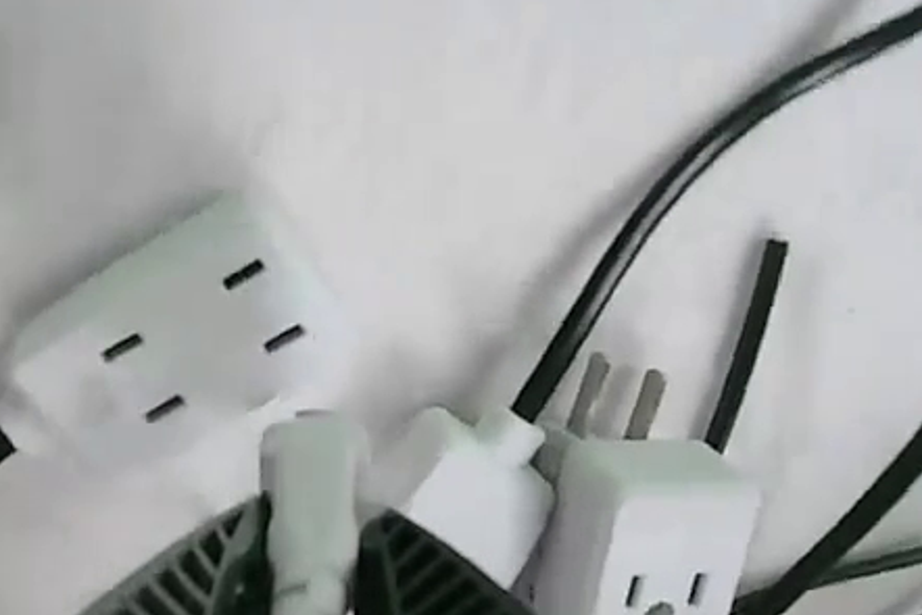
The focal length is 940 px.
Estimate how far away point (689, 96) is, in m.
0.176
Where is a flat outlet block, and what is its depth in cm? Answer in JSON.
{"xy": [170, 342], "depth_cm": 15.8}
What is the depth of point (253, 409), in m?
0.166
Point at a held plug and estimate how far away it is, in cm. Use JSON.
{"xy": [309, 532], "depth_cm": 12.0}
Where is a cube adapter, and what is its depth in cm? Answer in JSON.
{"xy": [643, 555], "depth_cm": 16.2}
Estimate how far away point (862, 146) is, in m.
0.184
